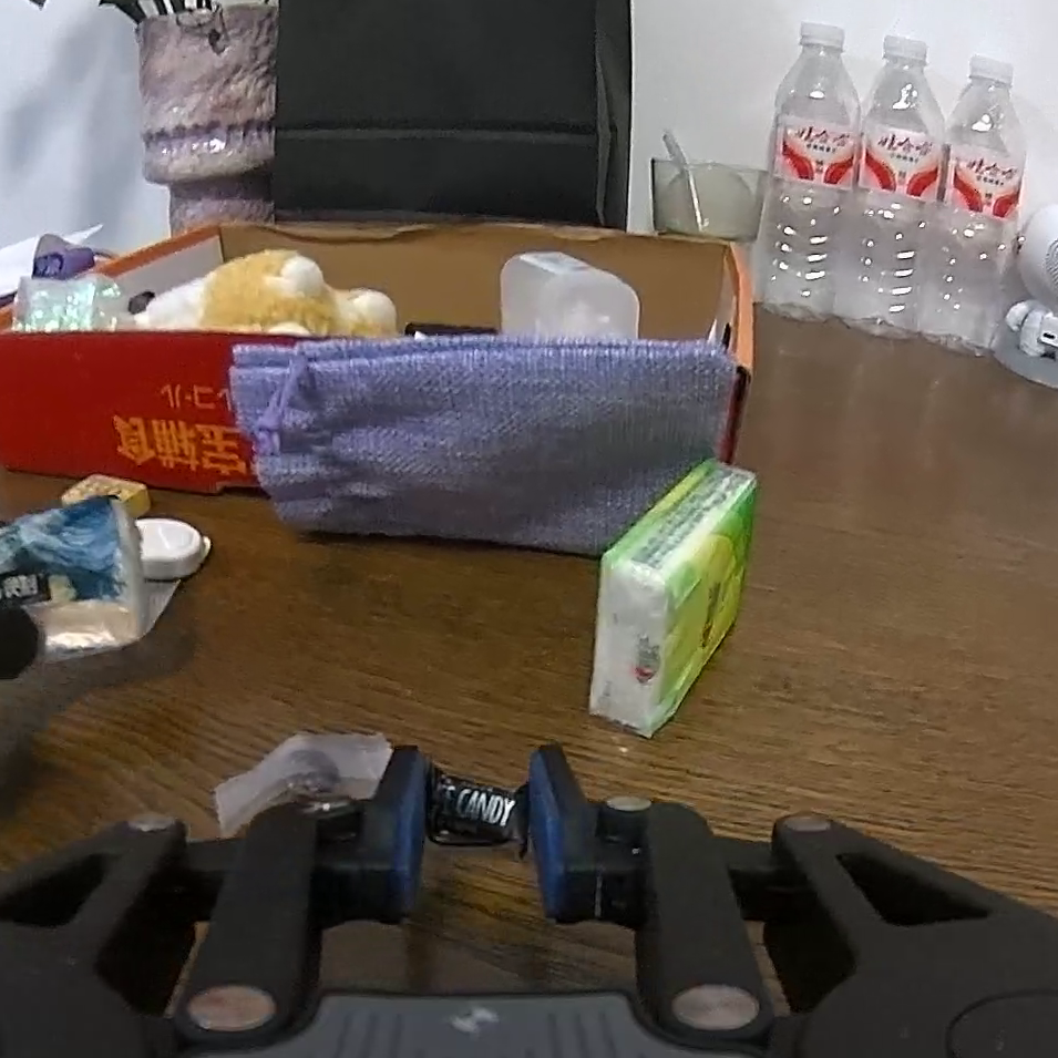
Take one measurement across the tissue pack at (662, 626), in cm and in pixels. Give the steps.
Physical size ≈ 7.2 cm
Edges: (643, 736), (689, 473)
Size in the image = √((689 - 643)² + (736 - 473)²) = 267 px
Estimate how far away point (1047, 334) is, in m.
0.474
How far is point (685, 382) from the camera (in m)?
0.204
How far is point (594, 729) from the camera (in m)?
0.210
